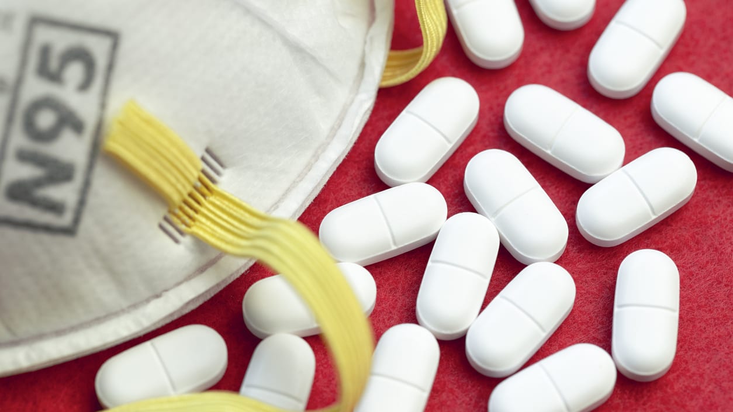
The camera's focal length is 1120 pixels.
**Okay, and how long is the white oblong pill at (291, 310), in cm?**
1.8

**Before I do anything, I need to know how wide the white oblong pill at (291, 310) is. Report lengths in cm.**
0.8

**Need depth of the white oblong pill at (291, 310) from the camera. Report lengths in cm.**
14.5

